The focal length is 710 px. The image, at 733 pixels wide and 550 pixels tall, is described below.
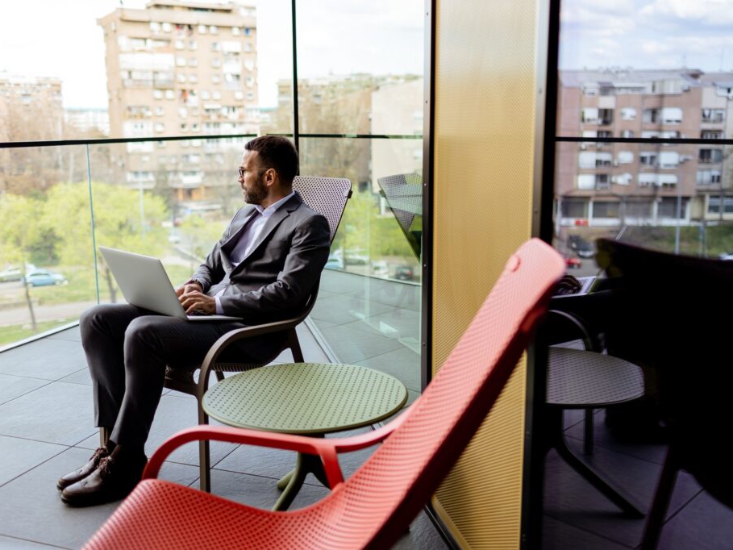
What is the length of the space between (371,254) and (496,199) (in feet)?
6.65

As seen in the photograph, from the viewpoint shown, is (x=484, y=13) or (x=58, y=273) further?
(x=58, y=273)

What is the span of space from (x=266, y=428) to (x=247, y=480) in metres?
0.93

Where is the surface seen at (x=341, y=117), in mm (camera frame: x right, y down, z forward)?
(-140, -879, 3978)

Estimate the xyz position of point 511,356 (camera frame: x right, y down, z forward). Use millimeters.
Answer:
(220, 124, 1082)

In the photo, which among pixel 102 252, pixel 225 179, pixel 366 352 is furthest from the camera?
pixel 225 179

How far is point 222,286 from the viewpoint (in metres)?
2.94

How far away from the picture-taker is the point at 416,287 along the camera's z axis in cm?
315

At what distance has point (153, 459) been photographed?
152 cm

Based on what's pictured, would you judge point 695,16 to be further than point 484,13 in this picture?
No

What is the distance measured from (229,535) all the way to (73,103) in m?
18.2

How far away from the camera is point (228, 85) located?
20828 millimetres

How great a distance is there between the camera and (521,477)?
172 cm

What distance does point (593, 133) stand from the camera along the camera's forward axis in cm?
139

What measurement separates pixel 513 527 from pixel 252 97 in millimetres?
18900

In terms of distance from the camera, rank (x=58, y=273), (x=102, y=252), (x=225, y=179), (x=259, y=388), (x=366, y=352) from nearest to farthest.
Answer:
(x=259, y=388) < (x=102, y=252) < (x=366, y=352) < (x=58, y=273) < (x=225, y=179)

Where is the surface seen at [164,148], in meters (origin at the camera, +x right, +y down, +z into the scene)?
(-5.63, -3.51, 19.81)

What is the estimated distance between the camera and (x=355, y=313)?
3.96m

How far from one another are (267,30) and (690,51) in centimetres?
438

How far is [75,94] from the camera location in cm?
1791

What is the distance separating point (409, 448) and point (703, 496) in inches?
20.1

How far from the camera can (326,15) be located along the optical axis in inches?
161

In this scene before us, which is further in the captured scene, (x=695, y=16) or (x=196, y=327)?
(x=196, y=327)
